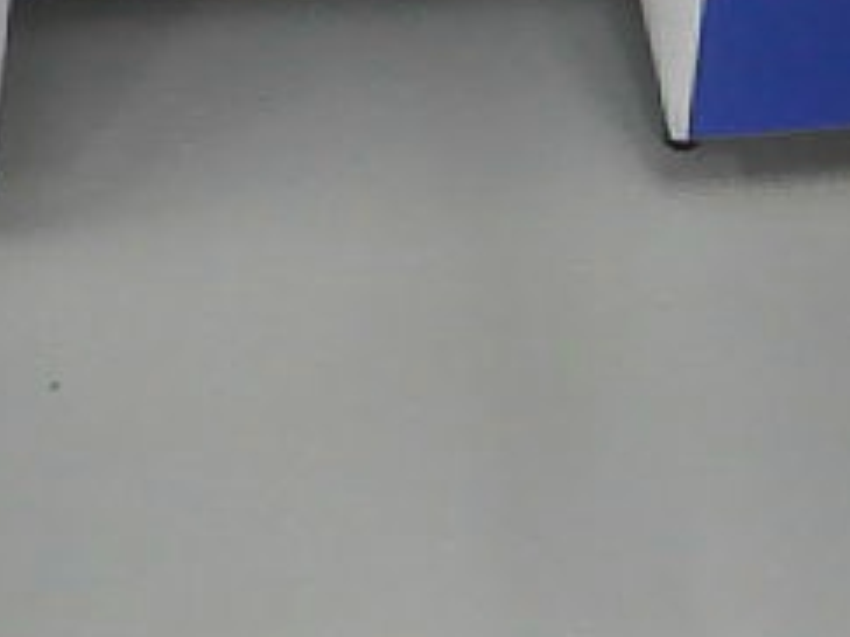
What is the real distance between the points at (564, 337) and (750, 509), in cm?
25.1
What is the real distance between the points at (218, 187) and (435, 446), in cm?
38.2
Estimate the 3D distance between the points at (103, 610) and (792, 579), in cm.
58.7
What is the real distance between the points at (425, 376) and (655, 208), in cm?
31.3
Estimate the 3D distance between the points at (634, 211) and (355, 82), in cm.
36.4
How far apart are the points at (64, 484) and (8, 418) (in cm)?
9.4
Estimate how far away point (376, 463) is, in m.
1.537
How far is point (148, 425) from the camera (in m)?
1.560
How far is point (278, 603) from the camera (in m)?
1.439
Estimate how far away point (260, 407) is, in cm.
157.5
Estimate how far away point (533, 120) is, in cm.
179.2
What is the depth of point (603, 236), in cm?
170.0
